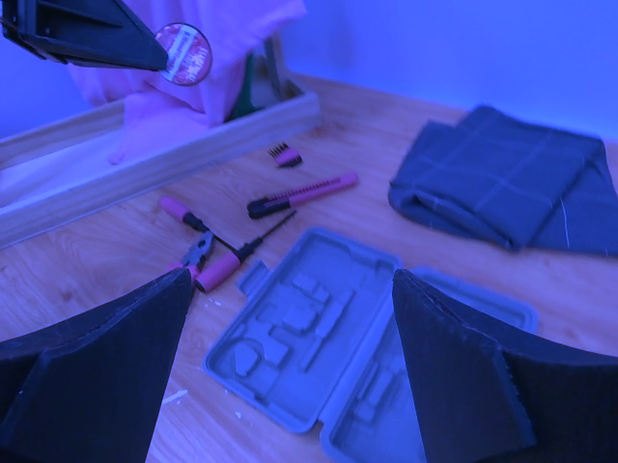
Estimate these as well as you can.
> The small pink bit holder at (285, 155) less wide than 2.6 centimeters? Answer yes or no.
No.
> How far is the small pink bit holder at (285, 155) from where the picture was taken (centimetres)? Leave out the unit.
58.4
